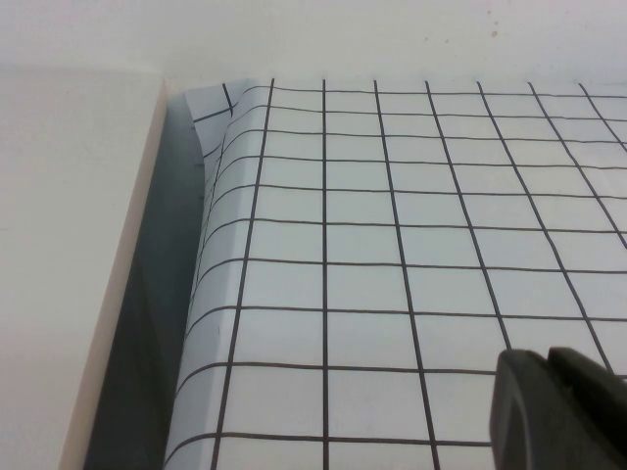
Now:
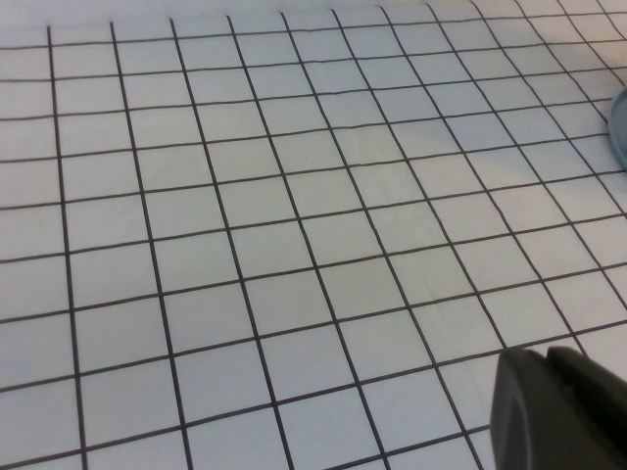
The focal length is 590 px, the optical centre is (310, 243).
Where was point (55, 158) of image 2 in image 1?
[323, 161]
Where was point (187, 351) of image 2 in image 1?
[431, 311]
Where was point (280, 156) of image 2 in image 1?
[526, 181]
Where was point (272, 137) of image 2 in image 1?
[517, 166]
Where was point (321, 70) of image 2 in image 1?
[568, 124]
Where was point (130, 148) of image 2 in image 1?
[385, 161]
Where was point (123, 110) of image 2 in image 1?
[381, 136]
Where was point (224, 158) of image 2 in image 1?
[470, 176]
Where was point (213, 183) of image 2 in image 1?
[458, 193]
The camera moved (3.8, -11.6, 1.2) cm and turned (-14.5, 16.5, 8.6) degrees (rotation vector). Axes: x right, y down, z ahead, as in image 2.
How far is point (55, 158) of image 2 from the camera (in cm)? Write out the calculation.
In image 1: (323, 161)
Lens distortion: small
With the camera's turn undone = (323, 161) rotated by (14.5, -16.5, -8.6) degrees = (117, 5)
Parallax in y = 5 - 158 = -153 px
Pixels from centre = 5 - 243 = -238 px
Depth = (focal length * move down - pixels from centre * move ahead) / parallax = (590 * (-11.6) - (-238) * 1.2) / (-153) = (-6844 - (-285.6)) / (-153) = -6558.4 / (-153) = 42.9 cm
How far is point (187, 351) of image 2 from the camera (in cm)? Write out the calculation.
In image 1: (431, 311)
Lens distortion: small
With the camera's turn undone = (431, 311) rotated by (14.5, -16.5, -8.6) degrees = (257, 155)
Parallax in y = 155 - 351 = -196 px
Pixels from centre = 155 - 243 = -88 px
Depth = (focal length * move down - pixels from centre * move ahead) / parallax = (590 * (-11.6) - (-88) * 1.2) / (-196) = (-6844 - (-105.6)) / (-196) = -6738.4 / (-196) = 34.4 cm
